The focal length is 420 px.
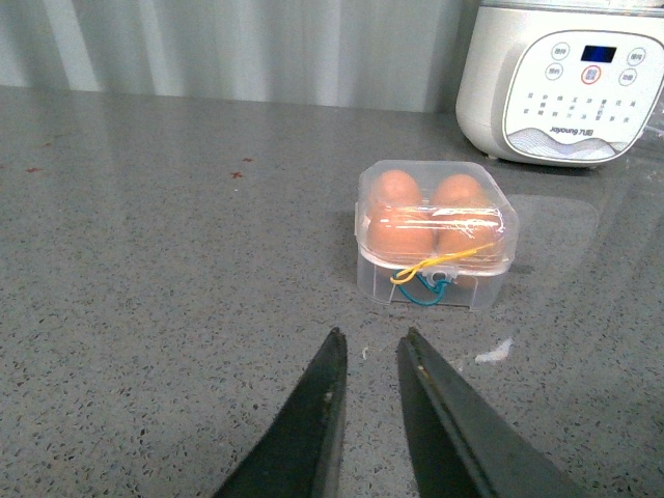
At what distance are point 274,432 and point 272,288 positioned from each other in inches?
8.39

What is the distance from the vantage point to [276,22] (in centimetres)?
66.5

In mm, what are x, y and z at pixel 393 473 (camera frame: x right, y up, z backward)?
(27, -93, -175)

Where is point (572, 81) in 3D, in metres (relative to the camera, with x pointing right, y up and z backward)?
(0.249, 0.180, -0.424)

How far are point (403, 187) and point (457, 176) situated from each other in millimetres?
43

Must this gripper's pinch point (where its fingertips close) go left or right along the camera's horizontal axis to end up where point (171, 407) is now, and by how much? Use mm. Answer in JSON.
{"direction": "left", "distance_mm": 85}

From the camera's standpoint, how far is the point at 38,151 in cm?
47.4

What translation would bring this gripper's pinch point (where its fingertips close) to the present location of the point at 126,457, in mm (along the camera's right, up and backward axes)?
(-97, -65, -74)

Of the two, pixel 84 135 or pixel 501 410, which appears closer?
pixel 501 410

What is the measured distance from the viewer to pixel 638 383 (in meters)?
0.224

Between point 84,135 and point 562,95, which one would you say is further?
point 84,135

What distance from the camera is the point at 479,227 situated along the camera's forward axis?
24.4 centimetres

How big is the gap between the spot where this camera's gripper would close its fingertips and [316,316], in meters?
0.156

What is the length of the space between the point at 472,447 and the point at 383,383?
0.513ft

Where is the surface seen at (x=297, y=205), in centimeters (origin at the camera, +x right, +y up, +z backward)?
(-3.1, 4.6, -38.4)

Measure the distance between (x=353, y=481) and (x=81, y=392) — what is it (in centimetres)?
13.8

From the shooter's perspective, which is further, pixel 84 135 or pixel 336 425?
pixel 84 135

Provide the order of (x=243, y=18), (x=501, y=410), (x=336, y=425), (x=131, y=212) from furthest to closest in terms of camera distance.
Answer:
(x=243, y=18)
(x=131, y=212)
(x=501, y=410)
(x=336, y=425)

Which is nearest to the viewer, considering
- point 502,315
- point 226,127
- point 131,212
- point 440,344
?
point 440,344

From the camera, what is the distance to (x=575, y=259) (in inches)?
12.98

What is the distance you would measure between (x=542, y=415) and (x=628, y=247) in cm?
22.6

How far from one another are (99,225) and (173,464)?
232 millimetres

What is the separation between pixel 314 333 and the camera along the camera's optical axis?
0.244 metres

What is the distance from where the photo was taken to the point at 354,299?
273 mm

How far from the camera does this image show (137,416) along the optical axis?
19.2 centimetres

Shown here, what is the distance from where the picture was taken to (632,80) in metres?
0.416

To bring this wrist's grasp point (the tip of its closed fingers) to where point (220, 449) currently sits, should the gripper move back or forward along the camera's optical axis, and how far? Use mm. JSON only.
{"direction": "forward", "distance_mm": 79}
